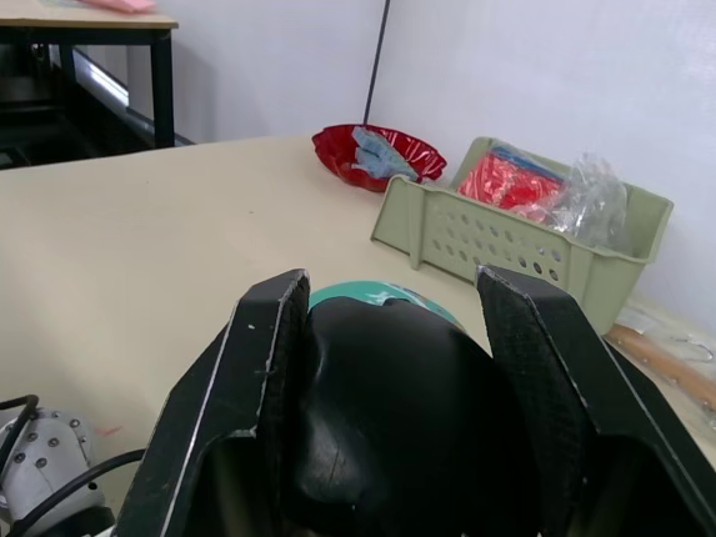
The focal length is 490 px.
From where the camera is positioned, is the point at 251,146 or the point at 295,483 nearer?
the point at 295,483

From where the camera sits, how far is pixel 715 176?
2.093ft

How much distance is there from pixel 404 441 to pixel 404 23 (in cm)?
101.4

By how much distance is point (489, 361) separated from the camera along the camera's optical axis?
0.085 meters

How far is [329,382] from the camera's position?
7.2cm

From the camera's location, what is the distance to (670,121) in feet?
2.172

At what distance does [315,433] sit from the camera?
0.068 meters

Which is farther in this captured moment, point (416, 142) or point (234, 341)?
point (416, 142)

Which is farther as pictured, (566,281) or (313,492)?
(566,281)

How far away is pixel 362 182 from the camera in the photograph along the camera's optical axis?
2.518ft

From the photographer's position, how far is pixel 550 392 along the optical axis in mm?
67

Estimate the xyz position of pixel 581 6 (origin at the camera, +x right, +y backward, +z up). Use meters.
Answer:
(0.332, -0.712, 0.388)

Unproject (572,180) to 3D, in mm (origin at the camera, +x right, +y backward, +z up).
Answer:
(281, -639, 115)

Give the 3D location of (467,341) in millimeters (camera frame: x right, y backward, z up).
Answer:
(20, -88, -13)

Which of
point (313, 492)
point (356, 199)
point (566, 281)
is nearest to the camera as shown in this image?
point (313, 492)

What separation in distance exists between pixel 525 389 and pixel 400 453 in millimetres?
23

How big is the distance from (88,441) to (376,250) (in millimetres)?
422

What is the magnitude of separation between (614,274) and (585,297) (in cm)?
3.9

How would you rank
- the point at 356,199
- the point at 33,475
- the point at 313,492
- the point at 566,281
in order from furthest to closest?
the point at 356,199, the point at 566,281, the point at 33,475, the point at 313,492

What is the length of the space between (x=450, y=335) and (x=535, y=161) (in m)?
0.674

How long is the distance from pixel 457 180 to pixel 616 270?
320 millimetres

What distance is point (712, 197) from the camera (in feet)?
2.110

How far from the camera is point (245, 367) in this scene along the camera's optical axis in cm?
6.4
